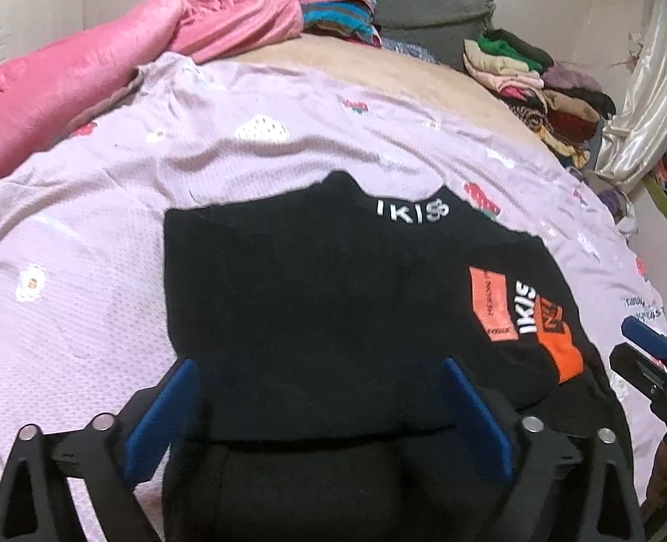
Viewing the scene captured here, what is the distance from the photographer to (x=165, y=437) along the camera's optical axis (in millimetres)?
75

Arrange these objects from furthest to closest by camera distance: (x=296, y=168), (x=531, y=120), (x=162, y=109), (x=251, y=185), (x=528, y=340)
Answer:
1. (x=531, y=120)
2. (x=162, y=109)
3. (x=296, y=168)
4. (x=251, y=185)
5. (x=528, y=340)

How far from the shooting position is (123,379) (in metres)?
0.140

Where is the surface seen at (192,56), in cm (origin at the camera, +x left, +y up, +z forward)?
(32.7, 51.8, 54.0)

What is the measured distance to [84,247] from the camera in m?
0.183

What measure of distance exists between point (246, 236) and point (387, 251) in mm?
109

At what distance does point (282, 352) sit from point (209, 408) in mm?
50

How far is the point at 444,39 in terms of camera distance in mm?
1402

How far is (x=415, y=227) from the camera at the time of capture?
27.4 cm

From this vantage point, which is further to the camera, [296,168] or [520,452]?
[296,168]

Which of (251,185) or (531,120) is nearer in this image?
(251,185)

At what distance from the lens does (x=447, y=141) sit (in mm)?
474

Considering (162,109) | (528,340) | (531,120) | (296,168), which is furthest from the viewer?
(531,120)

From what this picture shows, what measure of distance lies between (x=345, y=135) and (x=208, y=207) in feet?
0.746

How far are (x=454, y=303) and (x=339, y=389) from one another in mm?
118

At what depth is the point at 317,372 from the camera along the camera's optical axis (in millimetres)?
156

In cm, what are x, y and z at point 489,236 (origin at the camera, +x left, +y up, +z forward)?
(-16.7, 3.7, 29.6)

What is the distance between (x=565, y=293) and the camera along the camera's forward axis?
10.51 inches

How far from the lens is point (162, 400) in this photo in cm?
7.7

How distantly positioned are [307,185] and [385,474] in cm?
22.8

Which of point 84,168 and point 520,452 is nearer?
point 520,452

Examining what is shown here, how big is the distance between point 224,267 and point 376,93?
0.521m

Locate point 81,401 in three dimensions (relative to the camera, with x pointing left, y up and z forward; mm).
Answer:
(147, -76, 121)
